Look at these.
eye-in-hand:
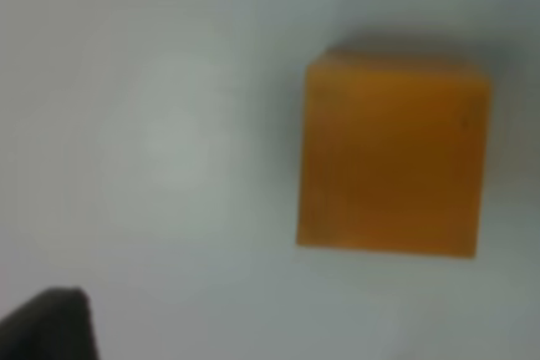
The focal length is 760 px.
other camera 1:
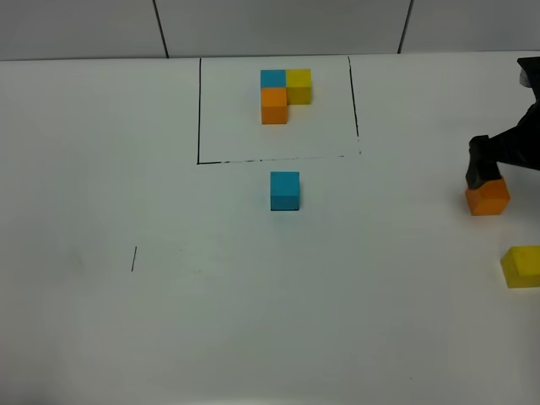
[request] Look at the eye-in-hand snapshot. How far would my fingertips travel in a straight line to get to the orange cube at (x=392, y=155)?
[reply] around 52 millimetres
